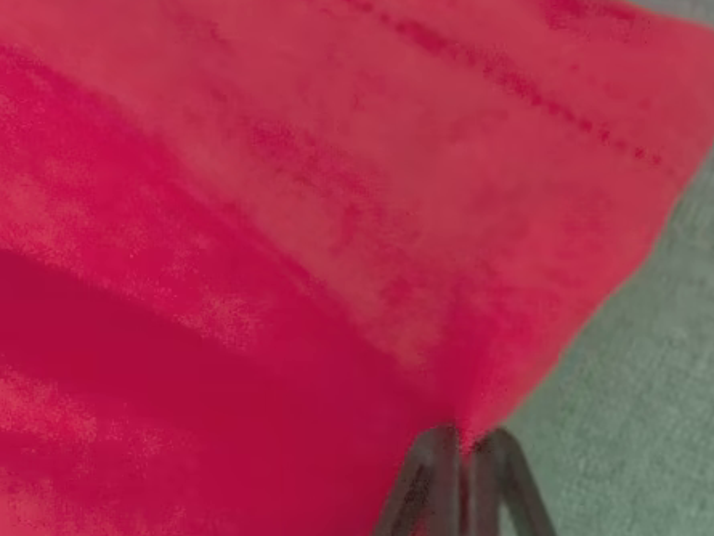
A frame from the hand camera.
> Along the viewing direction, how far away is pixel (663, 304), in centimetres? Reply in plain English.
The camera is 11.0cm from pixel (663, 304).
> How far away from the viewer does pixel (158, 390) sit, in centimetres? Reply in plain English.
Somewhere near 11.4cm.
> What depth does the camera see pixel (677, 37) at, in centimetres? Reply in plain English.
Maybe 10.4cm.
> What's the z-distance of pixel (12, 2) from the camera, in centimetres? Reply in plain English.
It's roughly 11.4cm from the lens.
